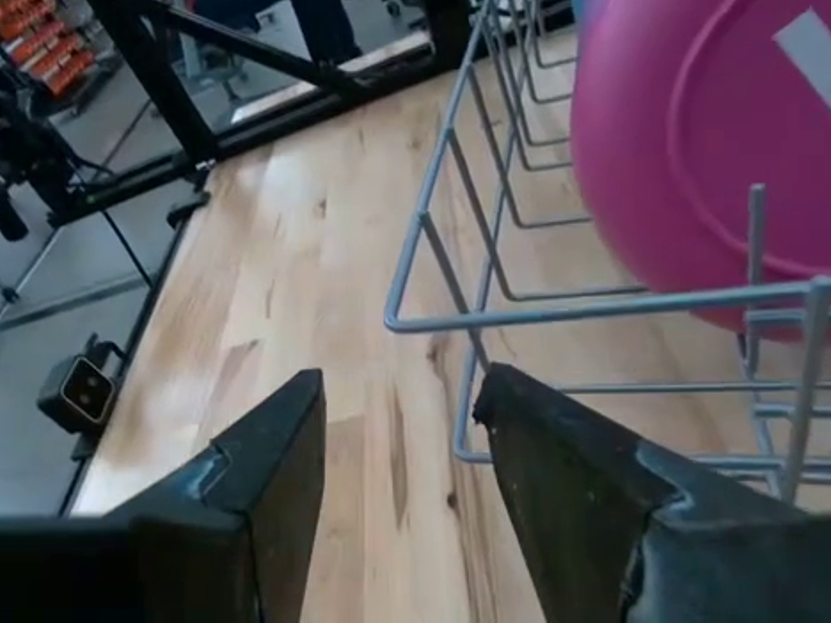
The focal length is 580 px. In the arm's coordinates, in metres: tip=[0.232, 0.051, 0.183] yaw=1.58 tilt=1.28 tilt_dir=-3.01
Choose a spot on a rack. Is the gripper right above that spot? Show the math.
Rack: at (794, 464)
Spot straight below the gripper: below the image
Offset right in the image ≈ 0.085 m
Offset up in the image ≈ 0.026 m
Image right, in the arm's axes = (cos(yaw), sin(yaw)) = (cos(1.58), sin(1.58)) = (-0.009, 1.000)
Image up, in the arm's axes = (-sin(yaw), cos(yaw)) = (-1.000, -0.009)
Move = offset right × image right + offset up × image up = 0.085 × (-0.009, 1.000) + 0.026 × (-1.000, -0.009) = (-0.027, 0.085) m
Target = tip + move = (0.232, 0.051) + (-0.027, 0.085) = (0.205, 0.136) m
Distance to move = √((-0.027)² + 0.085²) = 0.089 m
Lined up (within 0.02 m)? 0.089 ≥ 0.02, so no
